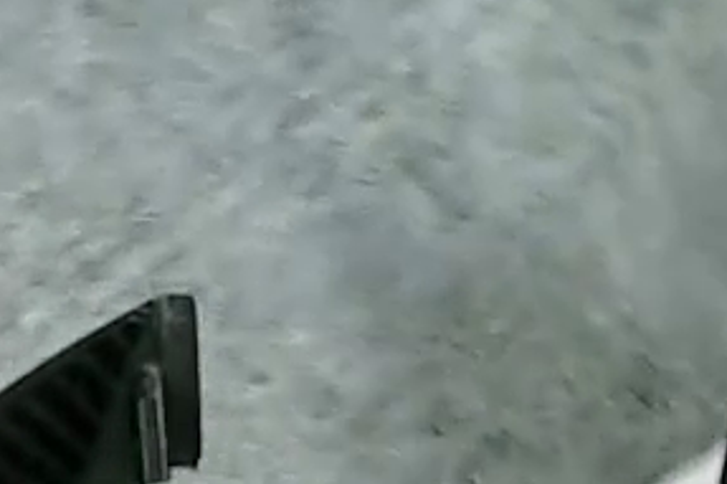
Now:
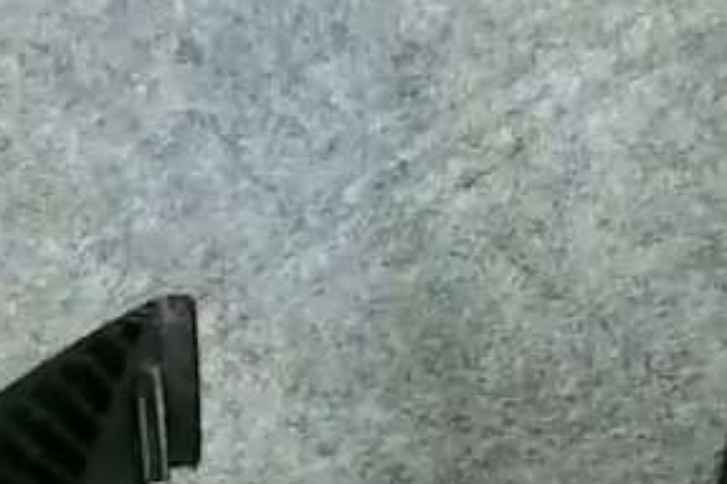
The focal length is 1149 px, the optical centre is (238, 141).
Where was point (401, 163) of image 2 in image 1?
[303, 99]
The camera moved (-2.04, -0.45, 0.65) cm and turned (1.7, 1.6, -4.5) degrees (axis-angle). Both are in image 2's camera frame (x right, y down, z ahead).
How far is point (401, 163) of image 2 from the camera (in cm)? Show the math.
Match in image 1: (303, 99)
Lens distortion: small
Without the rotation = (303, 99) rotated by (-1.7, -1.6, 4.5) degrees = (273, 137)
Disparity in x = 273 − 401 = -128 px
Pixels from centre = 273 − 238 = 35 px
Depth = (focal length × move right − pixels from centre × move ahead) / disparity = (1149 × (-2.04) − 35 × 0.65) / (-128) = (-2343.96 − 22.75) / (-128) = -2366.71 / (-128) = 18.5 cm
